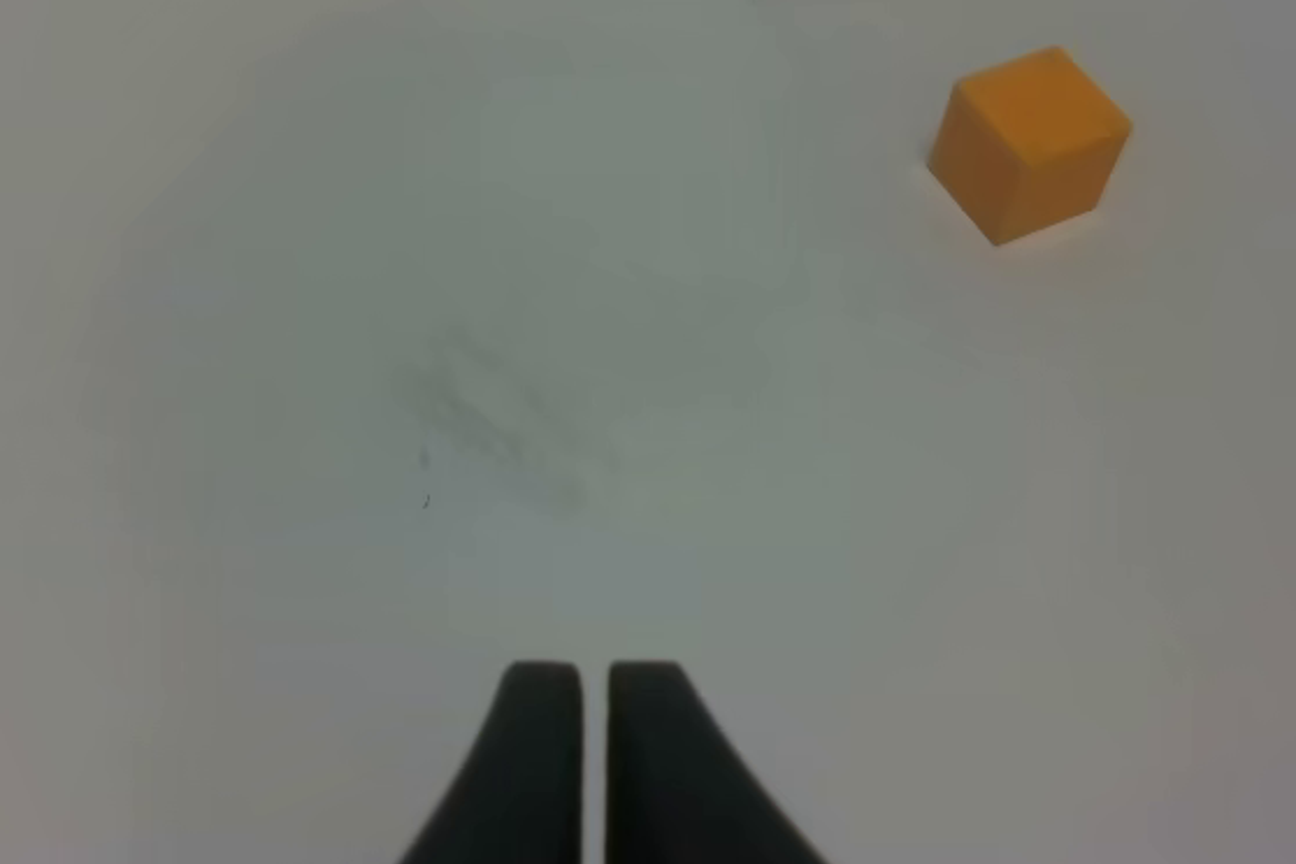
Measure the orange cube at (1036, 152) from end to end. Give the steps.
True span ≈ 5.5 cm
Opposite edges: (969, 74), (1087, 212)
Apparent span = sqrt((1087 - 969)^2 + (212 - 74)^2) = 182 px
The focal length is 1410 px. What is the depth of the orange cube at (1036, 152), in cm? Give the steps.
Depth = focal length * true span / apparent span = 1410 * 5.5 / 182 = 42.6 cm
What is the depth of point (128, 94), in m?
0.46
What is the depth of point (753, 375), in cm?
39.1
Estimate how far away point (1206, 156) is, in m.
0.44
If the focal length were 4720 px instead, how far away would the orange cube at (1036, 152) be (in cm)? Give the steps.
Depth = focal length * true span / apparent span = 4720 * 5.5 / 182 = 142.6 cm
